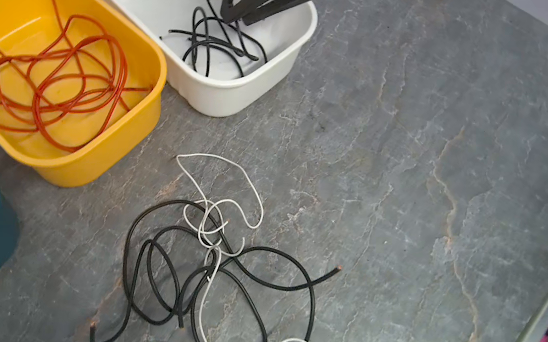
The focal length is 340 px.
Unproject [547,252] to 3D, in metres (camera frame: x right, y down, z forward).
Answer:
(0.250, 0.074, 0.385)

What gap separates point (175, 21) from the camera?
1.398 feet

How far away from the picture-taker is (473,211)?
0.389 meters

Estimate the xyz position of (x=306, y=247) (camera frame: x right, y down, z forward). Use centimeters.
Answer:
(2.7, 6.7, 33.0)

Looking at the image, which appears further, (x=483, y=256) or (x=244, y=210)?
(x=483, y=256)

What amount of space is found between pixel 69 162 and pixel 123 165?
7.9 cm

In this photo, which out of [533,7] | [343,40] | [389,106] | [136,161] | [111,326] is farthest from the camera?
[533,7]

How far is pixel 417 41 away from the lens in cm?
49.4

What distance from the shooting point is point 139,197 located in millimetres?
314

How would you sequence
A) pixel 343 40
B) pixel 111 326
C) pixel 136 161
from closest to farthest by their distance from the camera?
pixel 111 326 < pixel 136 161 < pixel 343 40

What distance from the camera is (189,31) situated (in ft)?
1.391

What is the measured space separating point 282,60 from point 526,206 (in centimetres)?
28.1

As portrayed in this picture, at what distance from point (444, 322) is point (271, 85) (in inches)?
10.42

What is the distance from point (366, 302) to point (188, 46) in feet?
1.064

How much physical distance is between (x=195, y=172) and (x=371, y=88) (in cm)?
23.0

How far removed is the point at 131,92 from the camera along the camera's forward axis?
1.186 ft

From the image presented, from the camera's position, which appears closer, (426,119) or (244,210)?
(244,210)

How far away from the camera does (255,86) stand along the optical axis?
34.9 cm

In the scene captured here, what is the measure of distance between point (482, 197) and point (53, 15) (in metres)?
0.513

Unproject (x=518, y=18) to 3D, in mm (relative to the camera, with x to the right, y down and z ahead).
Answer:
(311, -186, 553)

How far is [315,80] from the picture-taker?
430 millimetres

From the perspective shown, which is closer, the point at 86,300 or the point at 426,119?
the point at 86,300

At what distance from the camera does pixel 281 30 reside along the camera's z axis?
16.76 inches
